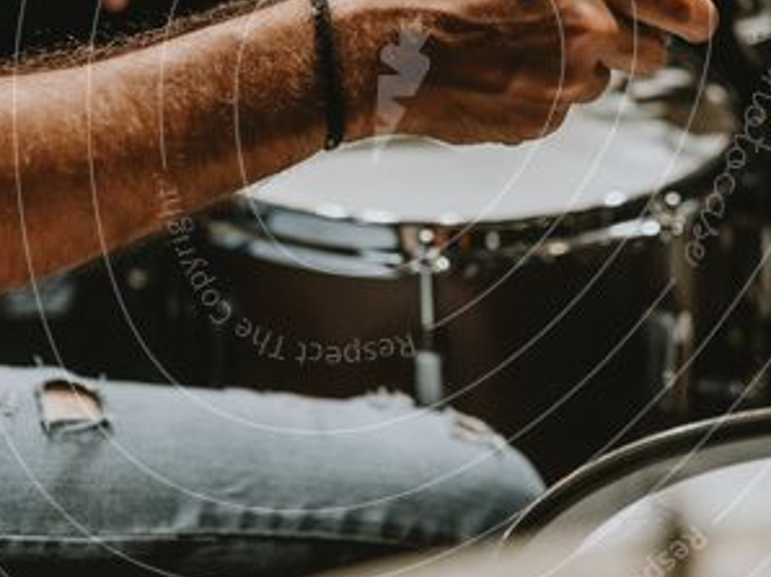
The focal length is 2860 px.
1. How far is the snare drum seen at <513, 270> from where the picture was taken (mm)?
roughly 1523mm
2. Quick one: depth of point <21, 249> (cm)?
roughly 123.2cm
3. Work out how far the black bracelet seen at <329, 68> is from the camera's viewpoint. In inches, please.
roughly 49.5in
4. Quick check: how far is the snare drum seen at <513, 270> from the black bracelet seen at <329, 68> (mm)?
roughly 298mm
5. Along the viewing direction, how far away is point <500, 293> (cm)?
roughly 153.1cm
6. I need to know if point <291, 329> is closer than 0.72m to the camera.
no
